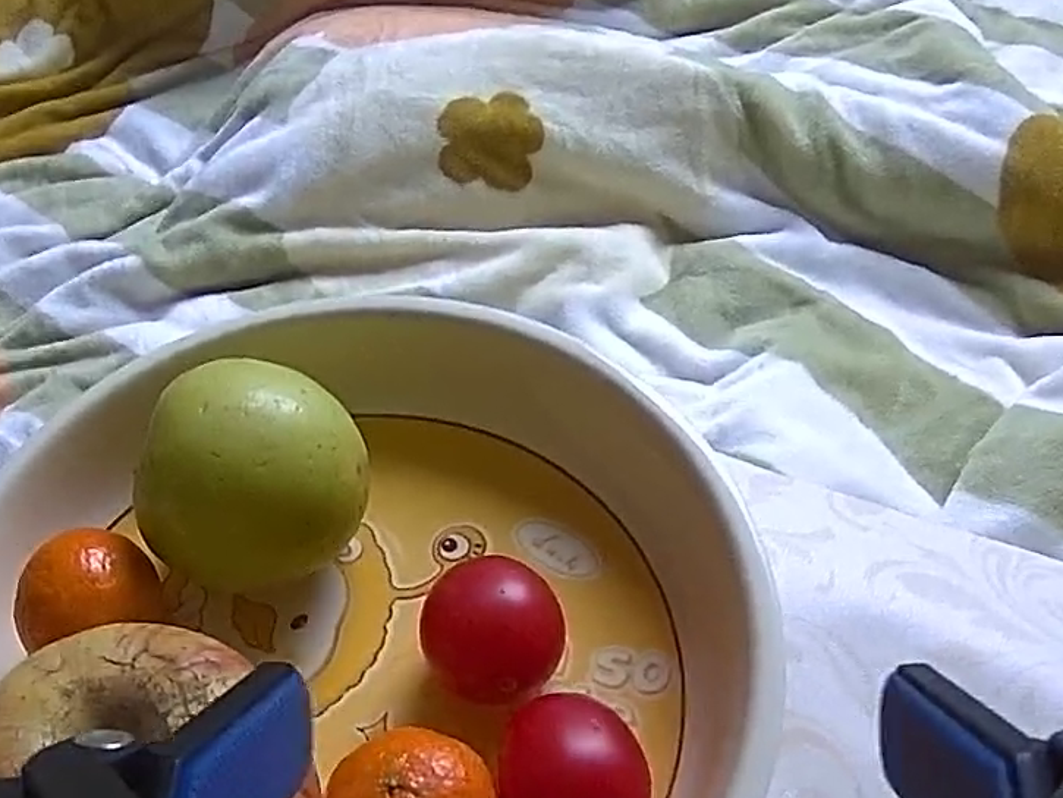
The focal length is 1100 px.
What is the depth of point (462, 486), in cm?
26.8
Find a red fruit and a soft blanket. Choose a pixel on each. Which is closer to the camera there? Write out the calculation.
Red fruit: at (569, 775), depth ≈ 19.7 cm
Soft blanket: at (1016, 192), depth ≈ 55.0 cm
Depths: 19.7 < 55.0
Closer to the camera: red fruit
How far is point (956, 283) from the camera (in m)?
0.569
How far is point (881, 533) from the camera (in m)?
0.270
